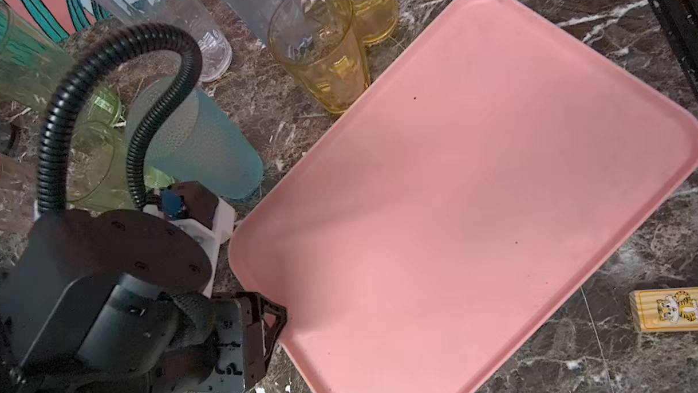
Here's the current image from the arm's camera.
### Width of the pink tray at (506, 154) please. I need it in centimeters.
27.2

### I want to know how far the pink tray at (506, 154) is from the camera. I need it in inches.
14.2

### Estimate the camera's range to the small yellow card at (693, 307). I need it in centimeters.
28.1

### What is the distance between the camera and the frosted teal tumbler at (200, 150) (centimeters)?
34.6

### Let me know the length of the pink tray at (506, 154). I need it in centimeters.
38.9

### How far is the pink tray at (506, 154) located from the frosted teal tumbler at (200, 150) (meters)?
0.279

